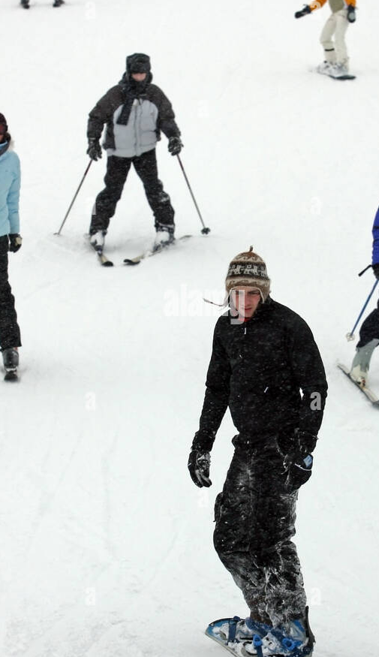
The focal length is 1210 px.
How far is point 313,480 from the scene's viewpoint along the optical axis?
768cm

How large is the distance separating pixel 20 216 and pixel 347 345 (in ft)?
14.5

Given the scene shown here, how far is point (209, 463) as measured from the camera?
513 cm

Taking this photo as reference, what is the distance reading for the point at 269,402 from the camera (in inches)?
194

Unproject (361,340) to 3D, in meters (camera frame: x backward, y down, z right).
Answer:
(-8.99, 0.09, 1.27)

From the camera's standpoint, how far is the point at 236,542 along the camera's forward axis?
5.04 m

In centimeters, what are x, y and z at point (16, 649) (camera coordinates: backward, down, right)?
(-524, 139, -75)

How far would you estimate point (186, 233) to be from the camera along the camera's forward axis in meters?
12.3

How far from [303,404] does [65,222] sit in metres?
8.00

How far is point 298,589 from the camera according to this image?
5.03m

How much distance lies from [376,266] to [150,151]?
3315 millimetres

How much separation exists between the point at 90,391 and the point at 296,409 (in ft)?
13.5

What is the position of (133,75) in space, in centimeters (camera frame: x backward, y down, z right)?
(-1069, -222, -49)

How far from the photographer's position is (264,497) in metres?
4.97

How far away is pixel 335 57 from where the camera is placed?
16323 mm

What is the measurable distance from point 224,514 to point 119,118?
21.2 ft

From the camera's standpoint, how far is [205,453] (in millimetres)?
5136

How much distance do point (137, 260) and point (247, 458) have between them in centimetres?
662
